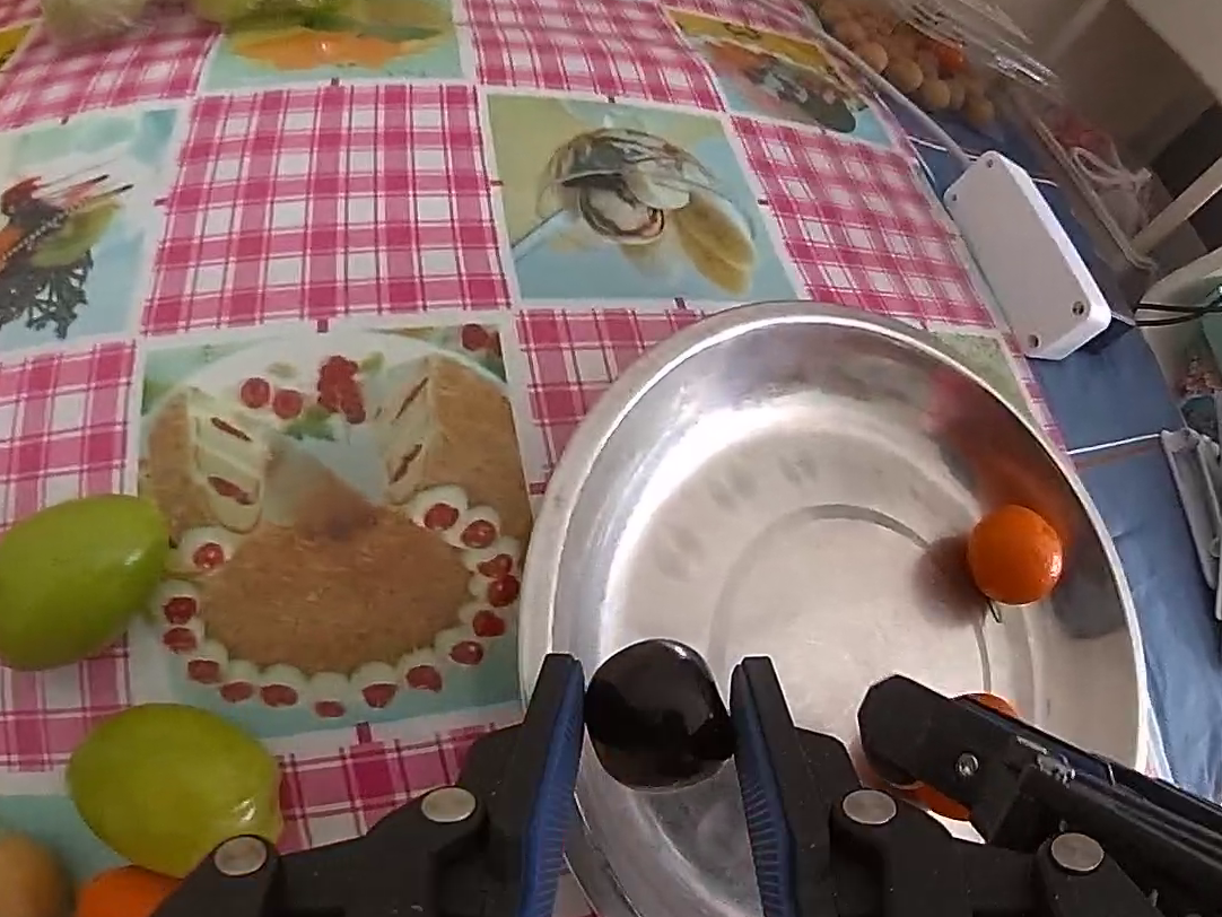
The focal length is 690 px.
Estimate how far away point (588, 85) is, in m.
0.28
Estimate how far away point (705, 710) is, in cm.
11.6
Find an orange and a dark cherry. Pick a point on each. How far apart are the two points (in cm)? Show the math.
Orange: pixel (1017, 550), depth: about 22.0 cm
Dark cherry: pixel (658, 723), depth: about 11.4 cm
Difference across the image: about 12.9 cm
Depth difference = 22.0 - 11.4 = 10.6 cm
Total distance = sqrt(difference across the image^2 + depth difference^2) = sqrt(12.9^2 + 10.6^2) = 16.7 cm
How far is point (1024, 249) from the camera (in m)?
0.31
